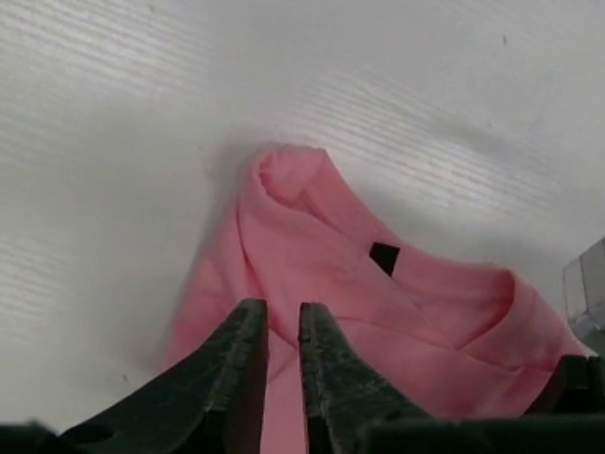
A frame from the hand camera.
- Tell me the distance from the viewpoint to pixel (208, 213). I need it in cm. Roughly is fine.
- 31 cm
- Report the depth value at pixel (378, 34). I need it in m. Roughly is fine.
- 0.32 m
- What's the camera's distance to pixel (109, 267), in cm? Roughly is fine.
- 30 cm
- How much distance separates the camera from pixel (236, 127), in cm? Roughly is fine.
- 31 cm
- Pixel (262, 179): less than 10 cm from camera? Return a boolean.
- false
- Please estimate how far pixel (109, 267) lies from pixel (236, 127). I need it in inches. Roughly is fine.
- 4 in
